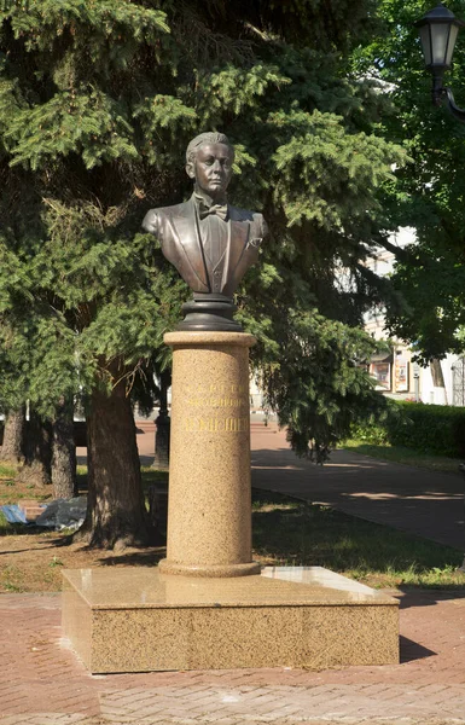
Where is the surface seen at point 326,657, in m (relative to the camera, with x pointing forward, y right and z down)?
(7.80, 0.62, 1.94)

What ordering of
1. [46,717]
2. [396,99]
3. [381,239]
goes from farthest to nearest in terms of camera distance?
[396,99] → [381,239] → [46,717]

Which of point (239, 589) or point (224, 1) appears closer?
point (239, 589)

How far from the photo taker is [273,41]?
12688 mm

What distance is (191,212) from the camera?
890 centimetres

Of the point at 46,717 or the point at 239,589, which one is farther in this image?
the point at 239,589

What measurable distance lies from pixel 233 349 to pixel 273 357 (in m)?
3.03

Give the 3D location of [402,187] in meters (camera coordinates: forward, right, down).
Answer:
(20.22, 2.90, -2.97)

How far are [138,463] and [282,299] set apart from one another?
3.31 meters

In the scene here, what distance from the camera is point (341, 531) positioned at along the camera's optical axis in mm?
16188

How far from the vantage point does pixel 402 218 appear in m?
17.8

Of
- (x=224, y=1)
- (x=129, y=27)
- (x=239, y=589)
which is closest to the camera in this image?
(x=239, y=589)

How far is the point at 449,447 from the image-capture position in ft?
102

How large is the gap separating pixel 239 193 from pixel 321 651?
521 centimetres

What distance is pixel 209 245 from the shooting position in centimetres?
879

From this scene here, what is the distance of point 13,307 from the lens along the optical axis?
11.3 meters

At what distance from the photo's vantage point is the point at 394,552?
1407 cm

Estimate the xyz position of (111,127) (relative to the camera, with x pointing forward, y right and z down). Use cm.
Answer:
(1082, -110, -214)

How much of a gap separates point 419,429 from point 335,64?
20.9m

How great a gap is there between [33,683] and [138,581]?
1.36 m

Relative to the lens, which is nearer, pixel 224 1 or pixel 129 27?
pixel 129 27

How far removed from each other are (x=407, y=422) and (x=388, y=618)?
17.8 ft

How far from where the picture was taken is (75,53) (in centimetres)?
1091
